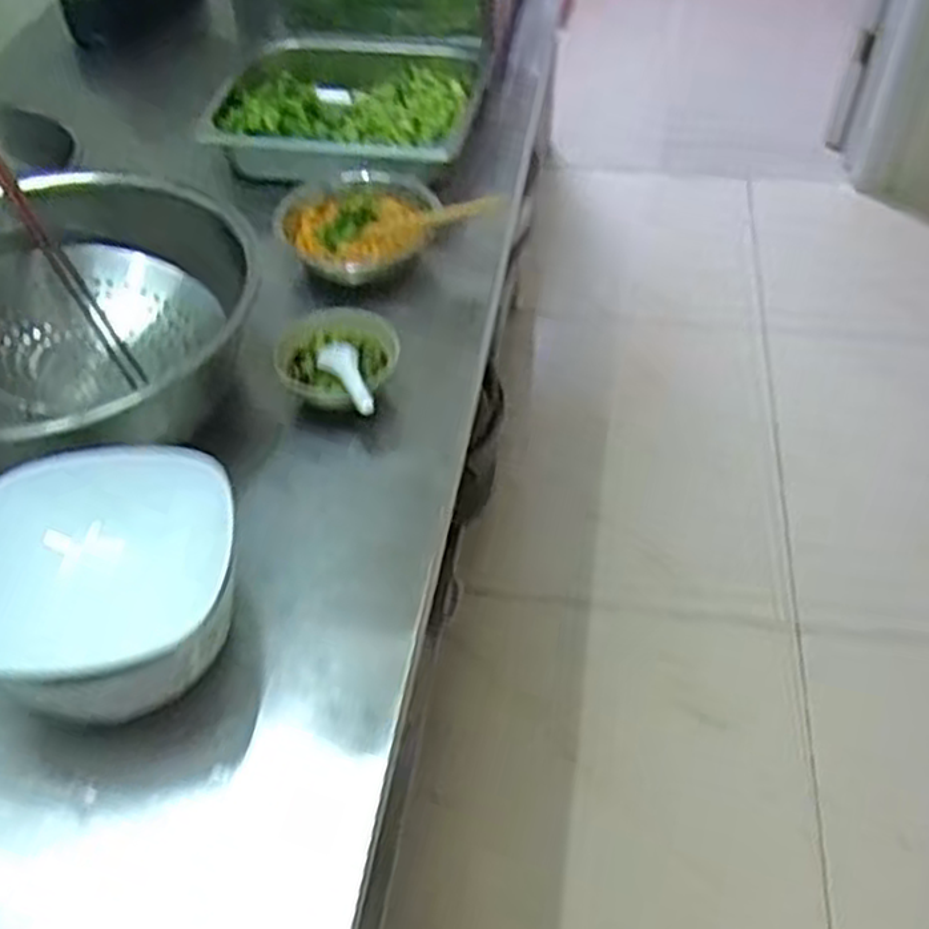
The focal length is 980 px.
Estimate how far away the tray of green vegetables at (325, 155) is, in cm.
122.4
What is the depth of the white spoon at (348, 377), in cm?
87.7
